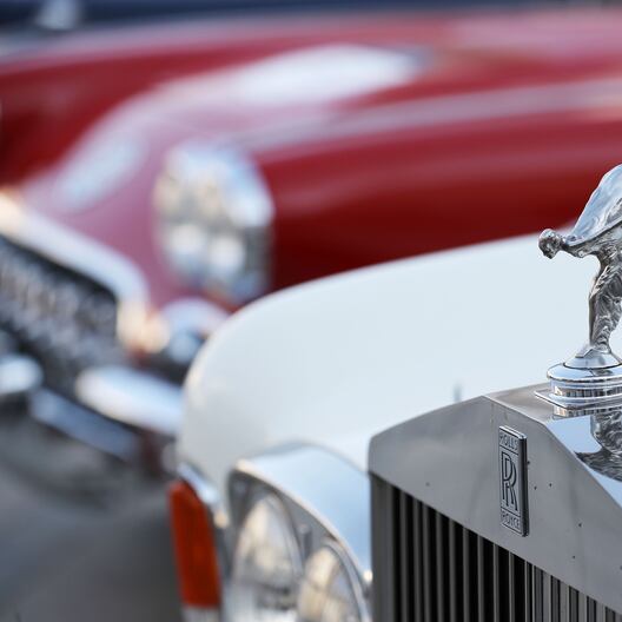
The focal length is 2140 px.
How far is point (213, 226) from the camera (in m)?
2.120
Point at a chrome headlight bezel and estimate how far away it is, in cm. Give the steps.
Location: (214, 220)
Endpoints: (191, 141), (239, 304)
Size in pixels = √((239 - 191)² + (304 - 141)²) = 170 px
Physical size ≈ 16.7 cm
Distance from the camera = focal length × physical size / size in pixels = 2140 × 16.7 / 170 = 210.2 cm
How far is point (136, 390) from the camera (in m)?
2.173
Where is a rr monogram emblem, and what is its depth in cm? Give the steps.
Location: (513, 478)
Endpoints: (509, 428), (517, 533)
Size in pixels = √((517 - 509)² + (533 - 428)²) = 105 px
Physical size ≈ 5.1 cm
Distance from the camera = focal length × physical size / size in pixels = 2140 × 5.1 / 105 = 103.9 cm
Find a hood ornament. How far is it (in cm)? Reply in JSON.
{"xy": [611, 282], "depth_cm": 108.1}
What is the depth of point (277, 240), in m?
2.045
